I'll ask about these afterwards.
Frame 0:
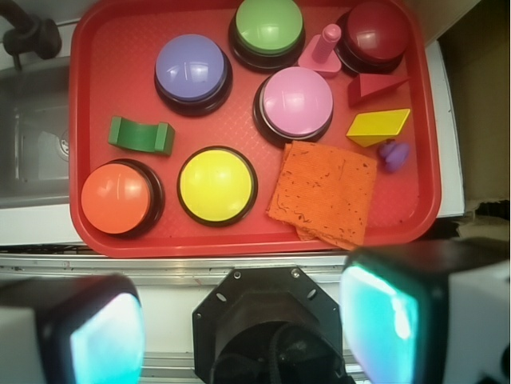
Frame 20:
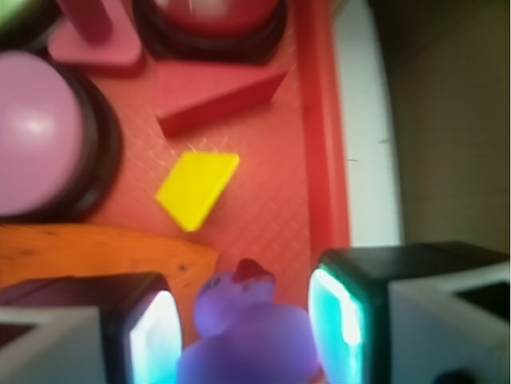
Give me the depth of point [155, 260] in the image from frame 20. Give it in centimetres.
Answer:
13.7 cm
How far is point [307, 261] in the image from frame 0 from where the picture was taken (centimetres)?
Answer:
32.4 cm
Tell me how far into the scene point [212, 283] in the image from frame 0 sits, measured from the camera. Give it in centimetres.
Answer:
33.1 cm
